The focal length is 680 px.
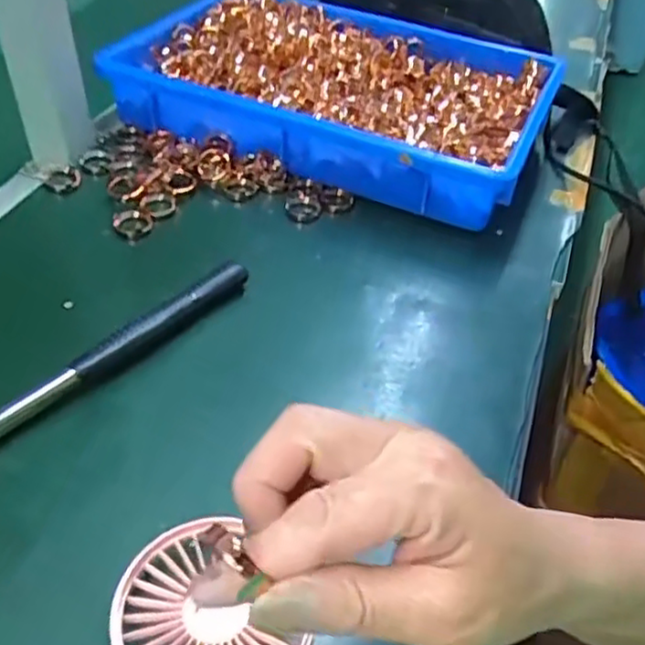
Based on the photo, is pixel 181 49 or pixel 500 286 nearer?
pixel 500 286

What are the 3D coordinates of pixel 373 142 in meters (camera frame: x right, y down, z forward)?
(0.038, -0.135, 0.509)

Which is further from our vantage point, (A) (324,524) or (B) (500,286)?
(B) (500,286)

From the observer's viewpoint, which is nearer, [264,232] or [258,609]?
[258,609]

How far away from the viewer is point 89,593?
325mm

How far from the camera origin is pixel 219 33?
0.656 metres

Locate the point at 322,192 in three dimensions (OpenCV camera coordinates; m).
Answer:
(0.000, -0.105, 0.550)

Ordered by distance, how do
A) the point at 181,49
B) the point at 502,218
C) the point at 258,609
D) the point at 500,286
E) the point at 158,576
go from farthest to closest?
1. the point at 181,49
2. the point at 502,218
3. the point at 500,286
4. the point at 158,576
5. the point at 258,609

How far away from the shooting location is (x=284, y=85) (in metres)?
0.612

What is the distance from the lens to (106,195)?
1.764 feet

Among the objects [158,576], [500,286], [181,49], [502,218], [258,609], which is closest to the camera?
[258,609]

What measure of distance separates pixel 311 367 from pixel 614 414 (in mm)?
253

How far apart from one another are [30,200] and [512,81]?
427 millimetres

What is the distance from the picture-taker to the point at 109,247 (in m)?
0.501

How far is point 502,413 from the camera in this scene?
41.7 cm

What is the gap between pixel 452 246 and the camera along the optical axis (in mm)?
527

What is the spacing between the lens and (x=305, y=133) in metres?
0.530

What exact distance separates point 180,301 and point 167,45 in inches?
11.76

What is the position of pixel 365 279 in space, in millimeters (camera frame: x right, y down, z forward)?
(31, -31, 490)

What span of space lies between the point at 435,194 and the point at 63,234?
0.276 metres

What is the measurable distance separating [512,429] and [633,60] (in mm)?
2245

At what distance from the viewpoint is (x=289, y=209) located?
537 millimetres

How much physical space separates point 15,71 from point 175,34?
6.55 inches
